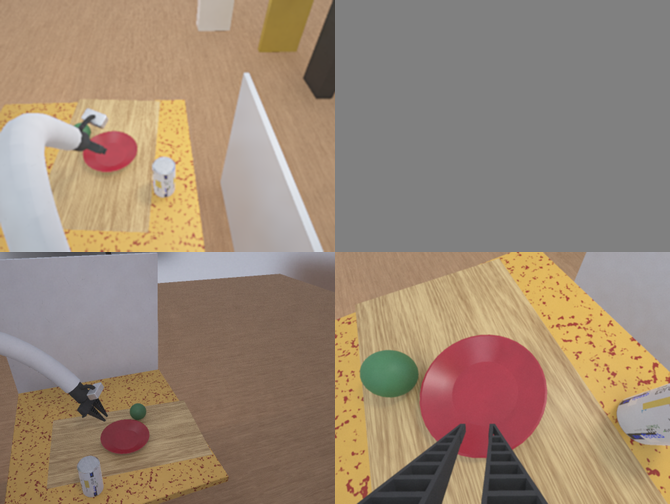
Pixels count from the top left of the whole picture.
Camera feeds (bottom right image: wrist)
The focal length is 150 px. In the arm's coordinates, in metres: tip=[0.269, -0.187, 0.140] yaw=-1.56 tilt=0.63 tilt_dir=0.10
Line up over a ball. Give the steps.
Ball: pixel (389, 373)
Spot straight below the gripper: (491, 432)
Error right in the picture ≈ -0.128 m
Error up in the picture ≈ 0.069 m
Picture right, in the arm's axes = (cos(yaw), sin(yaw)) = (cos(-1.56), sin(-1.56)) = (0.011, -1.000)
Picture up, in the arm's axes = (-sin(yaw), cos(yaw)) = (1.000, 0.011)
Move = error right × picture right + error up × picture up = -0.128 × (0.011, -1.000) + 0.069 × (1.000, 0.011) = (0.068, 0.129) m
New position = tip + move = (0.269, -0.187) + (0.068, 0.129) = (0.337, -0.058) m
Distance to move = √(0.068² + 0.129²) = 0.146 m
Lined up before moving (within 0.02 m)? 0.146 ≥ 0.02, so no
